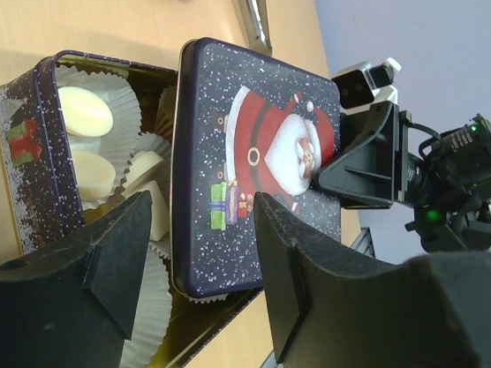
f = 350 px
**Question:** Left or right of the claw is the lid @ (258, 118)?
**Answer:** right

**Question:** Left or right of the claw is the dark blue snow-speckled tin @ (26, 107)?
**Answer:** left

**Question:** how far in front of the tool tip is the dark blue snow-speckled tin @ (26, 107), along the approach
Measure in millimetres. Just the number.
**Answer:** 34

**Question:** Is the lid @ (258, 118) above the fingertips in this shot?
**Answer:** yes

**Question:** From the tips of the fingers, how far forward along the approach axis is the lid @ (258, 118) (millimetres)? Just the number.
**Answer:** 95

